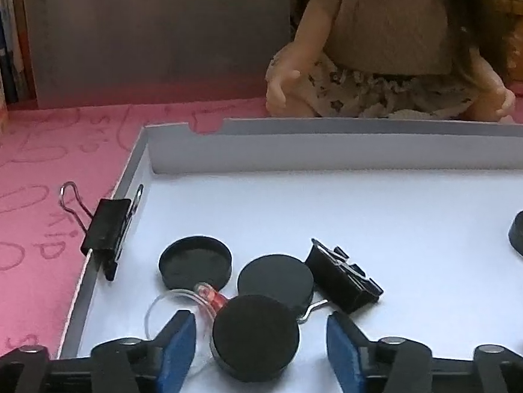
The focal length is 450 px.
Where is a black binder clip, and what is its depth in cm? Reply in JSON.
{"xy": [345, 277], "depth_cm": 18.9}
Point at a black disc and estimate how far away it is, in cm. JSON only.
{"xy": [256, 337], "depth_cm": 16.1}
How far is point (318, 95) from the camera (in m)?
0.318
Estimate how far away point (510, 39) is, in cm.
31.7
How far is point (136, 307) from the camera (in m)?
0.189
